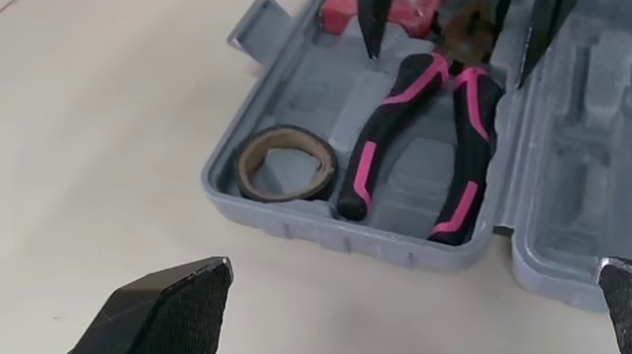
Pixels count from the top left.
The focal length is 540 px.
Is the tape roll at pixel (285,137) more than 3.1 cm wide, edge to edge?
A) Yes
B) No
A)
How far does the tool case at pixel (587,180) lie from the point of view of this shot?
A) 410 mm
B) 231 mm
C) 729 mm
B)
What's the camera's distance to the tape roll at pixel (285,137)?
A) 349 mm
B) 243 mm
B)
